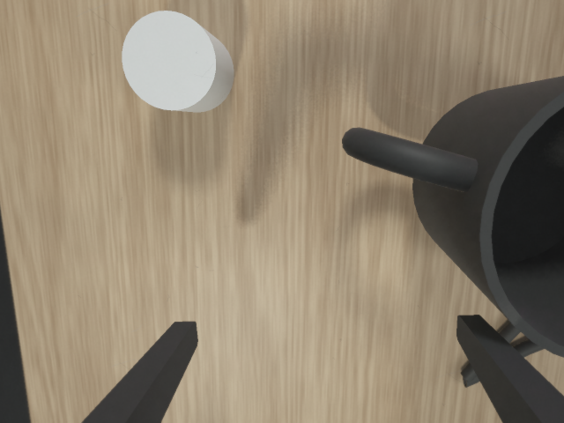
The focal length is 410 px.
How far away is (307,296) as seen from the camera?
19.6 cm

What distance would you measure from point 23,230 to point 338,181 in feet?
0.49

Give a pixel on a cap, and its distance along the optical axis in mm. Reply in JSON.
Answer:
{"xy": [176, 63], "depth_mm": 149}

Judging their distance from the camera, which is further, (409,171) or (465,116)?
(465,116)

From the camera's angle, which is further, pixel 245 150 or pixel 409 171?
pixel 245 150

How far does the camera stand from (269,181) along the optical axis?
7.33 inches

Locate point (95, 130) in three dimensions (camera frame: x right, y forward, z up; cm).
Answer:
(-8.2, 18.9, 3.6)

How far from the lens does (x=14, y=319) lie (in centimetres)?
63.8

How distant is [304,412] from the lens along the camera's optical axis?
0.21 meters

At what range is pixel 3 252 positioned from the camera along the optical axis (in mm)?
614

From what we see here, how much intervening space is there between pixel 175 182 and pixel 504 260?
0.15m

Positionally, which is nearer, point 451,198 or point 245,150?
point 451,198

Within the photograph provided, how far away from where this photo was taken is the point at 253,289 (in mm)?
198

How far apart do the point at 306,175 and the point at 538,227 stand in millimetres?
107

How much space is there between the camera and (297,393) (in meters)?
0.21

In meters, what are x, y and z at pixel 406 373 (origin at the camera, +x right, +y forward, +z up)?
(0.063, 0.200, -0.081)

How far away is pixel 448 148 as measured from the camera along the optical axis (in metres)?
0.14

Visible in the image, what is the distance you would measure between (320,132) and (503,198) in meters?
0.09
